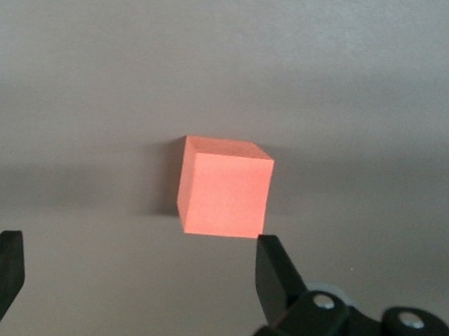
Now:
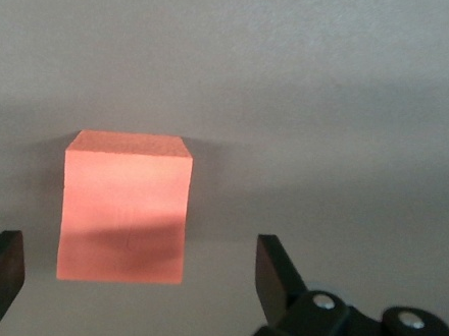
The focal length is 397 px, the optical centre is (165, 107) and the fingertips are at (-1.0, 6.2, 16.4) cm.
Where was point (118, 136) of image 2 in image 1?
[214, 142]
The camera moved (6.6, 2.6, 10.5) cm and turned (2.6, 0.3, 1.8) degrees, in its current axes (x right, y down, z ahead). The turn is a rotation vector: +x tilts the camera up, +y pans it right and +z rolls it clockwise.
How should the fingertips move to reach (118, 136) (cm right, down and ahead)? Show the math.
In image 1: (214, 142)
Lens distortion: small
Corrected for the turn = (214, 142) rotated by (-2.6, -0.3, -1.8) degrees = (213, 159)
Parallax in x = 213 - 118 = 95 px
Pixels from centre = 213 - 165 = 48 px
Depth = (focal length * move right - pixels from centre * move ahead) / parallax = (397 * 6.6 - 48 * 10.5) / 95 = (2620.2 - 504) / 95 = 2116.2 / 95 = 22.3 cm
Right of the camera = (x - centre x) * depth / focal length = (118 - 165) * 22.3 / 397 = -2.6 cm
Down from the camera = (y - centre y) * depth / focal length = (136 - 107) * 22.3 / 397 = 1.6 cm
From the fingertips = (right, down, depth) - fingertips = (-2.6, 1.6, 22.3) - (-1.0, 6.2, 16.4) = (-1.6, -4.6, 5.9) cm
Would the fingertips close on that exact spot? no
